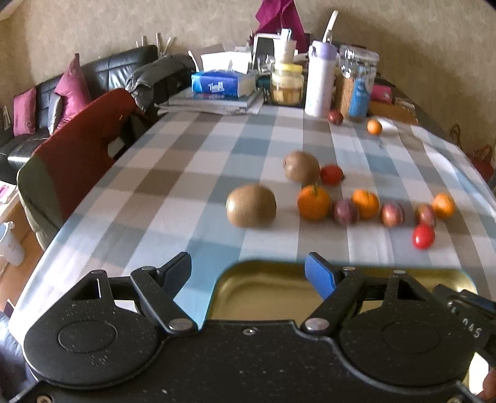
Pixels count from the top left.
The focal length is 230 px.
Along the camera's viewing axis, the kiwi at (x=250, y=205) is 25.5 centimetres out.
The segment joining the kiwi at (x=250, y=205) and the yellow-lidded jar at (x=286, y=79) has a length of 43.5 centimetres.
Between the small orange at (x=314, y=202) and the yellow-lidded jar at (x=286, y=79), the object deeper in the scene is the yellow-lidded jar.
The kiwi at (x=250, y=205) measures 5.7 centimetres across.
